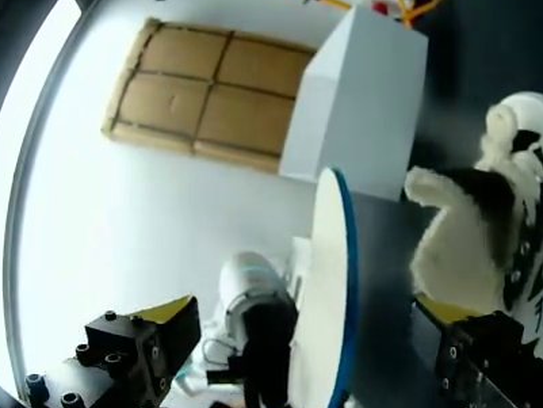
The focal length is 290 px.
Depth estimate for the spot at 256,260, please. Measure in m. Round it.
0.44 metres
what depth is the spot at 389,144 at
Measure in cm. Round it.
39 centimetres
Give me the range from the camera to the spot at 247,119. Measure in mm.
1512 millimetres
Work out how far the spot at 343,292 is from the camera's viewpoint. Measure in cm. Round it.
12 centimetres
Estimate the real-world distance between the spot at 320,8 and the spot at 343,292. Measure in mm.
2165 millimetres
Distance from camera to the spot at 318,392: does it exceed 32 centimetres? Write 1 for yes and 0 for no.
0
